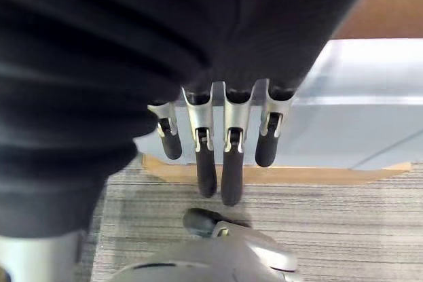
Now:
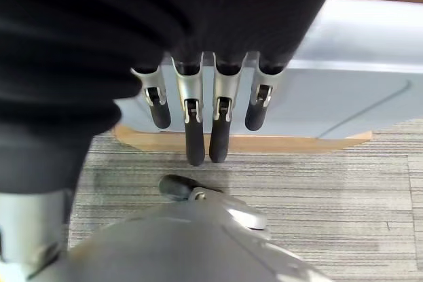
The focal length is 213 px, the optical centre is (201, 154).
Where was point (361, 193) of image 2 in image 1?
[404, 229]
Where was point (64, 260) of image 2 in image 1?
out of view
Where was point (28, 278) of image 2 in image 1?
out of view
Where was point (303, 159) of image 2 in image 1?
[334, 191]
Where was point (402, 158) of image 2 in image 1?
out of view
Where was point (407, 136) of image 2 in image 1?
out of view
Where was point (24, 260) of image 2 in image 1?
on the gripper
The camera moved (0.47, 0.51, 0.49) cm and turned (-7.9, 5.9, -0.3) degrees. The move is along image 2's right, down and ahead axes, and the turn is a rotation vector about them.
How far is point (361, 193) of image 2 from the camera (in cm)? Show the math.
In image 1: (404, 229)
Lens distortion: small
Without the rotation = (404, 229) rotated by (7.9, -5.9, 0.3) degrees = (359, 193)
Parallax in x = 359 − 361 = -2 px, too small to triangulate
Estimated depth ≈ 58.8 cm
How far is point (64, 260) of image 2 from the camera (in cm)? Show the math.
In image 1: out of view, so can't triangulate
Estimated depth ≈ 7.3 cm
